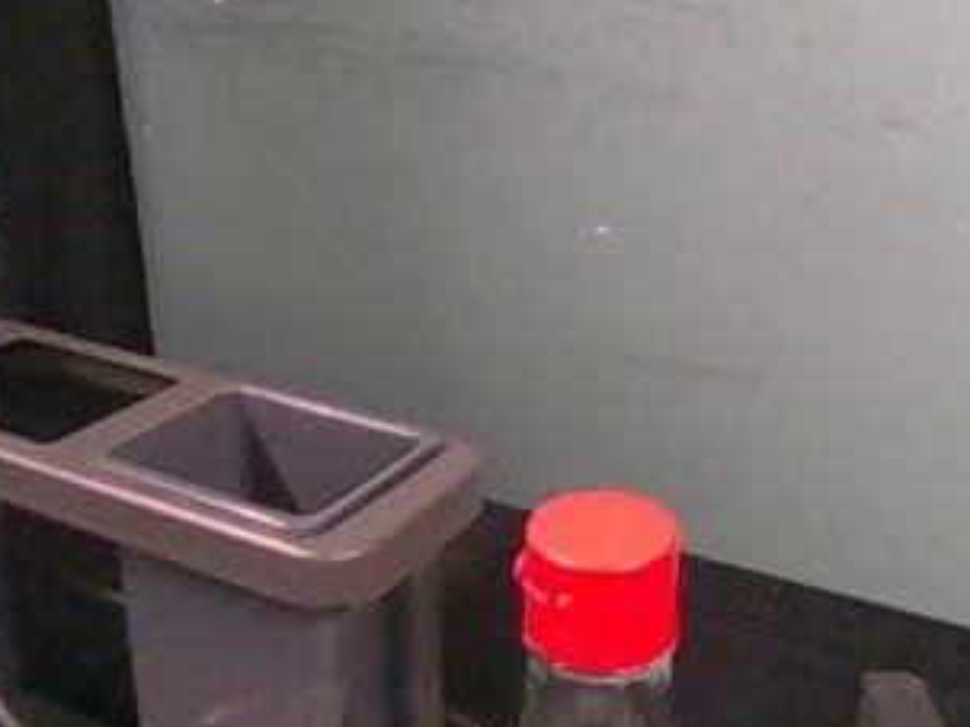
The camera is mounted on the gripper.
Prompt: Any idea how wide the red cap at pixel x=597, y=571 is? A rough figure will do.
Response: 3 centimetres.

